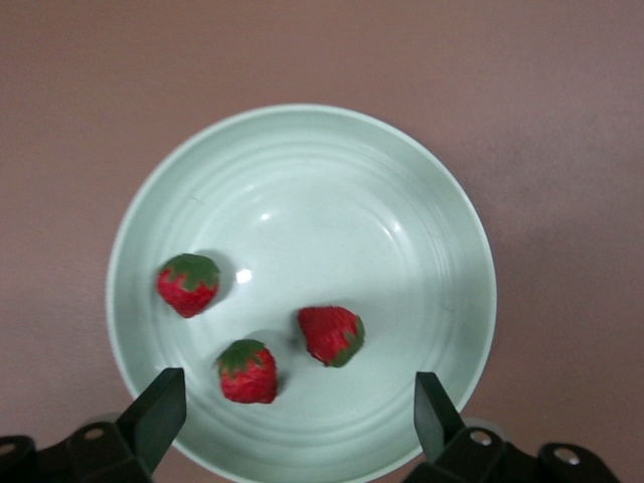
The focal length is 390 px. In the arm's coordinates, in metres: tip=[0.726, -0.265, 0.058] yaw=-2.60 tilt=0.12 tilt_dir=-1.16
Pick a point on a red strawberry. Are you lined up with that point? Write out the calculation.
Red strawberry: pixel (332, 329)
Spot straight below the gripper: (305, 358)
Error right in the picture ≈ 0.015 m
Error up in the picture ≈ 0.020 m
Picture right, in the arm's axes = (cos(yaw), sin(yaw)) = (cos(-2.60), sin(-2.60)) = (-0.857, -0.516)
Picture up, in the arm's axes = (-sin(yaw), cos(yaw)) = (0.516, -0.857)
Move = error right · picture right + error up · picture up = 0.015 · (-0.857, -0.516) + 0.020 · (0.516, -0.857) = (-0.003, -0.025) m
Target = tip + move = (0.726, -0.265) + (-0.003, -0.025) = (0.723, -0.290) m
Distance to move = √((-0.003)² + (-0.025)²) = 0.025 m
Lined up (within 0.02 m)? 0.025 ≥ 0.02, so no
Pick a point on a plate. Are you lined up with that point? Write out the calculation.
Plate: pixel (316, 205)
Spot straight below the gripper: (305, 358)
Error right in the picture ≈ 0.008 m
Error up in the picture ≈ 0.086 m
Picture right, in the arm's axes = (cos(yaw), sin(yaw)) = (cos(-2.60), sin(-2.60)) = (-0.857, -0.516)
Picture up, in the arm's axes = (-sin(yaw), cos(yaw)) = (0.516, -0.857)
Move = error right · picture right + error up · picture up = 0.008 · (-0.857, -0.516) + 0.086 · (0.516, -0.857) = (0.038, -0.078) m
Target = tip + move = (0.726, -0.265) + (0.038, -0.078) = (0.764, -0.343) m
Distance to move = √(0.038² + (-0.078)²) = 0.087 m
Lined up (within 0.02 m)? 0.087 ≥ 0.02, so no
